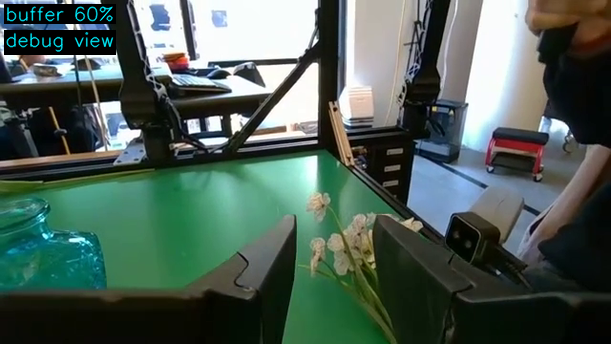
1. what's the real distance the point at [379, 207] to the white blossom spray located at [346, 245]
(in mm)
Approx. 178mm.
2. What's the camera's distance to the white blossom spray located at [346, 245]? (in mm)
Approx. 318mm.
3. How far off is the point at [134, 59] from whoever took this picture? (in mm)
Approx. 534mm.
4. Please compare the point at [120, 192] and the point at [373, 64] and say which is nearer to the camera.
The point at [120, 192].
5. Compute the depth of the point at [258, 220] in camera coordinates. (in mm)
Approx. 449mm.
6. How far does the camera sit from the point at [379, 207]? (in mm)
Approx. 480mm.
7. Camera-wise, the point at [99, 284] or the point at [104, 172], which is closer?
The point at [99, 284].
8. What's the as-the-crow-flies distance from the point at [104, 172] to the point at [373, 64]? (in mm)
Approx. 3320mm.
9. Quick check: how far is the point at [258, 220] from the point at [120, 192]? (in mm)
Approx. 266mm.
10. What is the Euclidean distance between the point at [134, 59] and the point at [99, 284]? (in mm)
Approx. 421mm.
